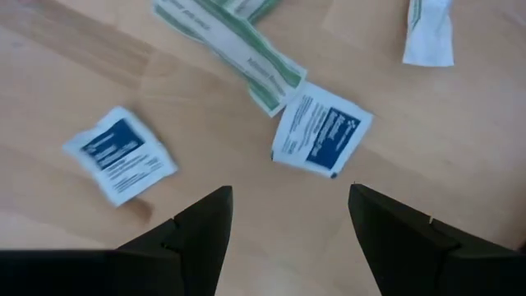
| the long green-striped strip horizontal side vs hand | Left |
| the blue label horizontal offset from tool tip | 0.8 inches right |
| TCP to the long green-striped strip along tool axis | 1.9 inches |
